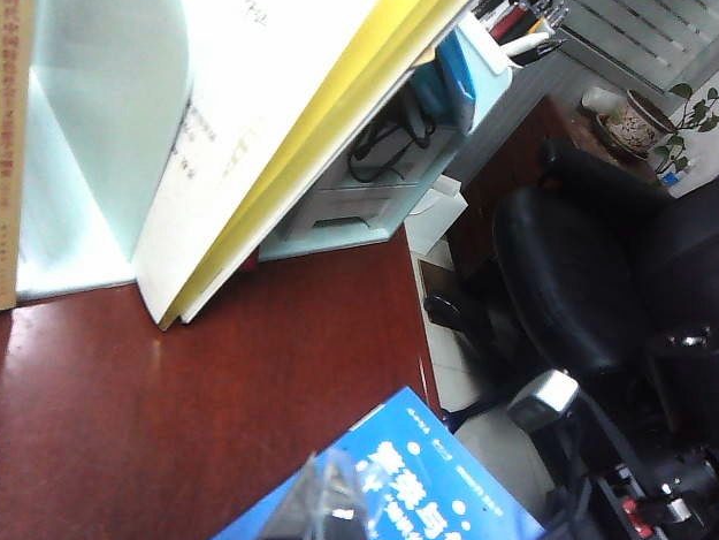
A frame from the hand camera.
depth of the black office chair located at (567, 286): 116 cm
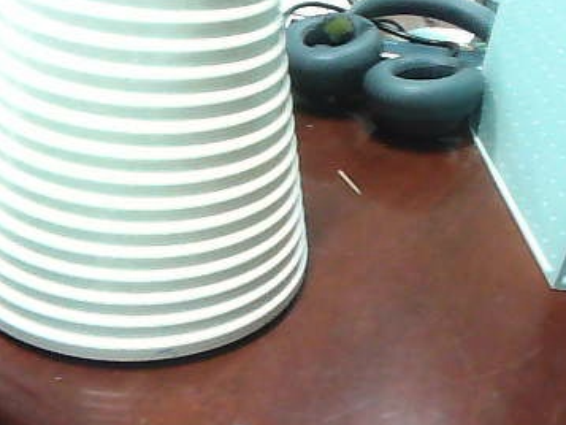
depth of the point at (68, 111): 27 cm
